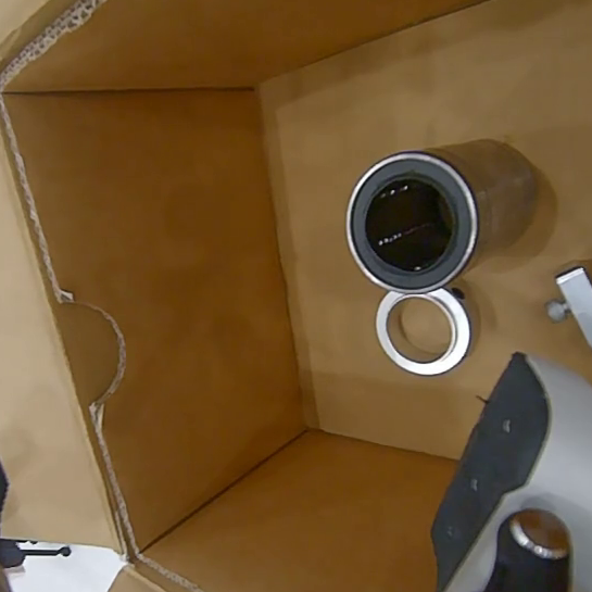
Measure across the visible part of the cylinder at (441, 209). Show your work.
Actual span ≈ 4.5 cm
Edges: (432, 148), (453, 279)
Apparent span = √((453 - 432)² + (279 - 148)²) = 133 px
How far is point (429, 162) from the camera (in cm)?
17.1
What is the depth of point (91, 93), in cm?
22.3
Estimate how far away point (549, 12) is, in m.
0.188
